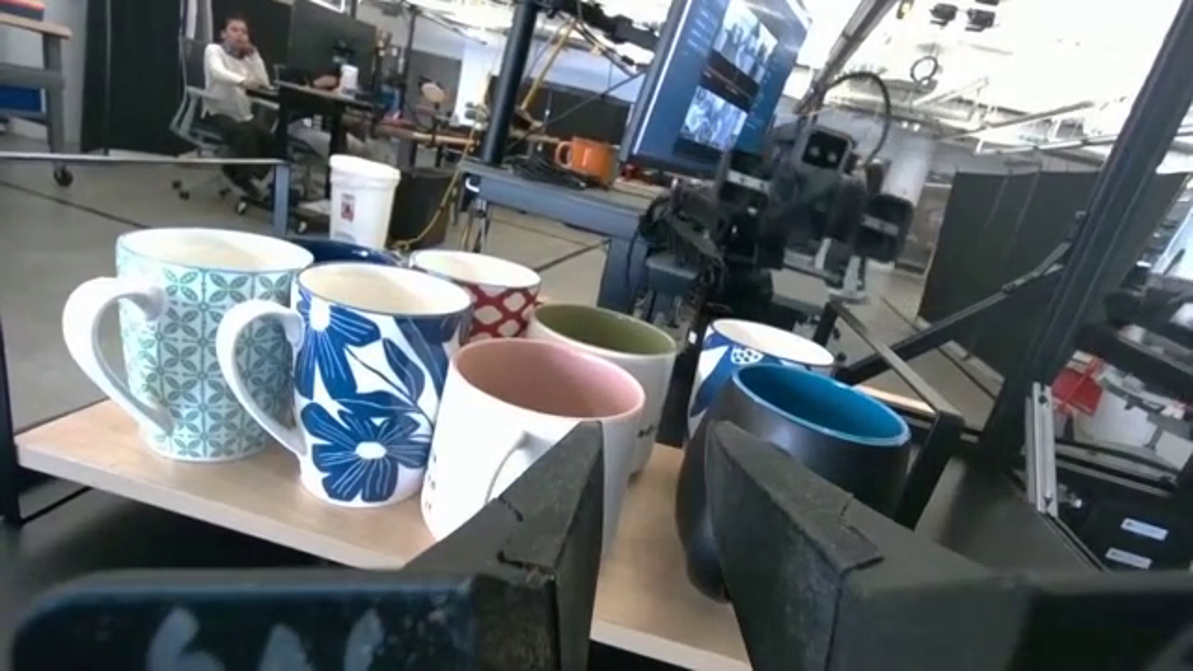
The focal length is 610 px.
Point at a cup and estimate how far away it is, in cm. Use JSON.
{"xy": [192, 271], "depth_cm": 25.9}
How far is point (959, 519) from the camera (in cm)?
55.5
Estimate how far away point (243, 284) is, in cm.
26.9
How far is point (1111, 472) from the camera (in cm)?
73.1
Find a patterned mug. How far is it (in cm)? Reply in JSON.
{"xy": [504, 282], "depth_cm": 36.1}
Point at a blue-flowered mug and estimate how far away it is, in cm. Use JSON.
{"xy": [375, 323], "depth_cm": 25.6}
